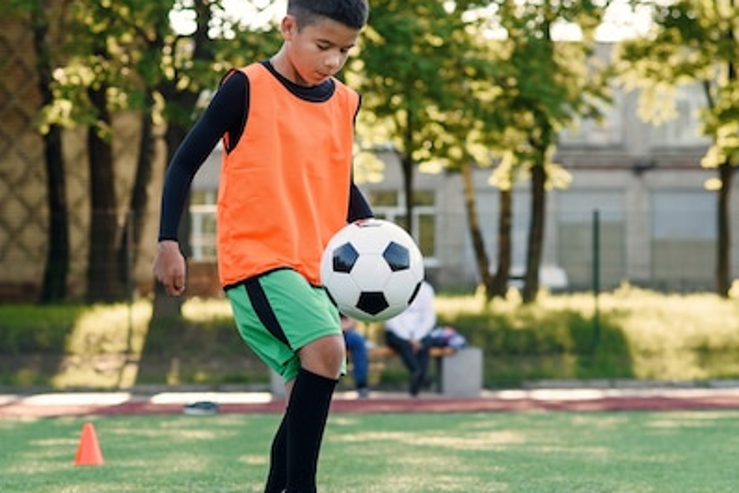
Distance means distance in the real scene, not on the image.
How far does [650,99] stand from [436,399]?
19.2m

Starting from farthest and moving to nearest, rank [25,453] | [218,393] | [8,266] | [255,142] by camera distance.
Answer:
[8,266], [218,393], [25,453], [255,142]

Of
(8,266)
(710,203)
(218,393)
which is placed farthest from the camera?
(710,203)

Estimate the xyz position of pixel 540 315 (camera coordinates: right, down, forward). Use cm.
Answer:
(240, 96, 2556)

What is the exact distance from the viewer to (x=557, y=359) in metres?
24.5

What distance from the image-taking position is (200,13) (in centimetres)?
2448

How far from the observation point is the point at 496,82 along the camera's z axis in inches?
1010

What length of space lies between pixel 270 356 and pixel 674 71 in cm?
2735

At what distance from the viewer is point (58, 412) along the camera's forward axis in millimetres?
18090

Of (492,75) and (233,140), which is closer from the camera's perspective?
(233,140)

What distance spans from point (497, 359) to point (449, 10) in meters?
4.86

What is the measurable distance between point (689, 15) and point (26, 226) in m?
13.1

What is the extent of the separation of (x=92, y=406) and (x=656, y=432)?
7.17 meters

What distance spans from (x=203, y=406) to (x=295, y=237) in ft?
36.9

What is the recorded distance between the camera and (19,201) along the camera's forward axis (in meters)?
35.8

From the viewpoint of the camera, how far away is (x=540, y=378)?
23.3 meters

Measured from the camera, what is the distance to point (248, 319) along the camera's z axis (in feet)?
20.1

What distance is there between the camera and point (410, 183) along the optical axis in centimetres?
3149

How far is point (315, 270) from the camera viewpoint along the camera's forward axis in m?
6.14

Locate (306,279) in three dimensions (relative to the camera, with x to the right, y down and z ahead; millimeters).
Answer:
(-212, 112, 6084)

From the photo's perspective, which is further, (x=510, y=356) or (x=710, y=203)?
(x=710, y=203)

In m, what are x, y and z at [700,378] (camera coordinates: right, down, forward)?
(4.29, 1.71, 23.68)
